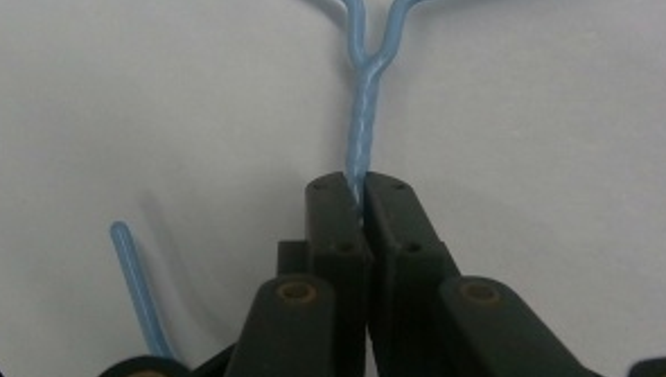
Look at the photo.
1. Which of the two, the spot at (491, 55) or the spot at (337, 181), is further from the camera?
spot at (491, 55)
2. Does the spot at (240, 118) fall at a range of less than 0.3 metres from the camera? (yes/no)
yes
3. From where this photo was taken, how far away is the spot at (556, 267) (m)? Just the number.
0.123
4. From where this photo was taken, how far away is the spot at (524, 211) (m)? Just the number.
0.124
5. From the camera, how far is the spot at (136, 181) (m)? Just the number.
0.127
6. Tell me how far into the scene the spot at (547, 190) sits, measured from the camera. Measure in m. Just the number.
0.125
